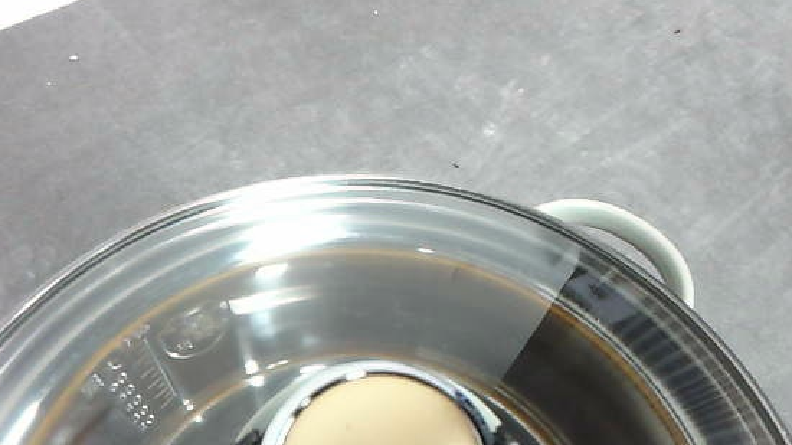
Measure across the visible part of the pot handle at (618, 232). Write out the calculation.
Physical span ≈ 5.3 cm
Endpoints: (566, 199), (691, 278)
Span in pixels = √((691 − 566)² + (278 − 199)²) = 148 px
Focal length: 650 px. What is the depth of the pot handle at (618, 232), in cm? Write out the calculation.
Distance from the camera = focal length × physical span / span in pixels = 650 × 5.3 / 148 = 23.3 cm
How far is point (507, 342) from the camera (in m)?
0.240
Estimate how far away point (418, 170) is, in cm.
41.4
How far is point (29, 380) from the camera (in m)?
0.191
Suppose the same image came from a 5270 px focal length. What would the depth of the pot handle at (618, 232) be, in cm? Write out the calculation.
Distance from the camera = focal length × physical span / span in pixels = 5270 × 5.3 / 148 = 188.7 cm
